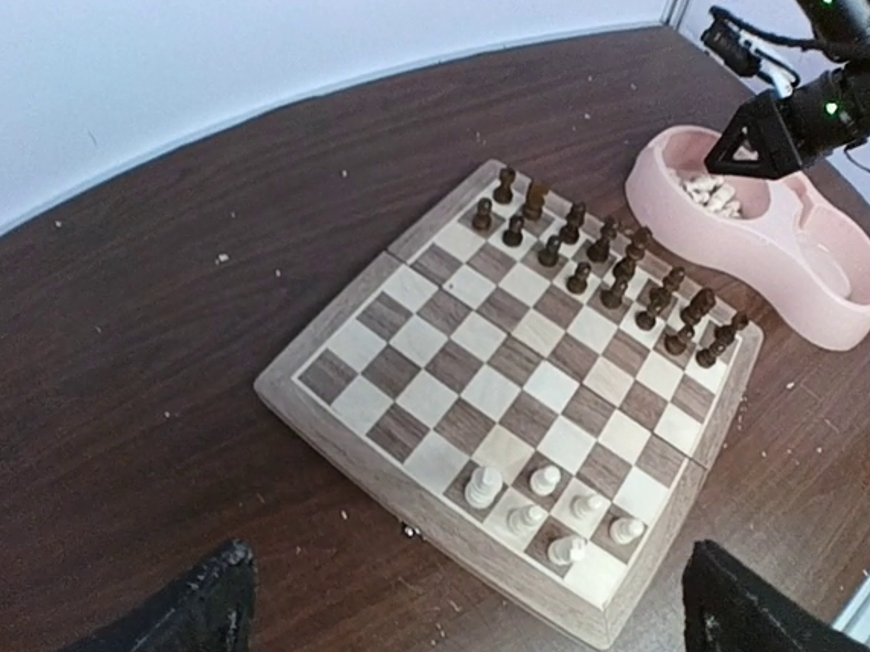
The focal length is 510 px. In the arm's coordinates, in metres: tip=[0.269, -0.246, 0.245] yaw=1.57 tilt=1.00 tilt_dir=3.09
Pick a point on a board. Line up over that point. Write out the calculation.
Board: at (457, 360)
Spot straight below the gripper: (438, 595)
Gap right in the picture ≈ 0.008 m
Gap up in the picture ≈ 0.155 m
Picture right, in the arm's axes = (cos(yaw), sin(yaw)) = (cos(1.57), sin(1.57)) = (0.001, 1.000)
Picture up, in the arm's axes = (-sin(yaw), cos(yaw)) = (-1.000, 0.001)
Move = gap right · picture right + gap up · picture up = 0.008 · (0.001, 1.000) + 0.155 · (-1.000, 0.001) = (-0.155, 0.008) m
Target = tip + move = (0.269, -0.246) + (-0.155, 0.008) = (0.114, -0.238) m
Length of the move = √((-0.155)² + 0.008²) = 0.155 m
Already lined up (within 0.02 m)? 0.155 ≥ 0.02, so no
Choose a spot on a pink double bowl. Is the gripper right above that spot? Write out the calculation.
Pink double bowl: at (793, 249)
Spot straight below the gripper: (438, 595)
Gap right in the picture ≈ 0.310 m
Gap up in the picture ≈ 0.265 m
Picture right, in the arm's axes = (cos(yaw), sin(yaw)) = (cos(1.57), sin(1.57)) = (0.001, 1.000)
Picture up, in the arm's axes = (-sin(yaw), cos(yaw)) = (-1.000, 0.001)
Move = gap right · picture right + gap up · picture up = 0.310 · (0.001, 1.000) + 0.265 · (-1.000, 0.001) = (-0.265, 0.310) m
Target = tip + move = (0.269, -0.246) + (-0.265, 0.310) = (0.004, 0.064) m
Length of the move = √((-0.265)² + 0.310²) = 0.408 m
Lined up (within 0.02 m)? 0.408 ≥ 0.02, so no
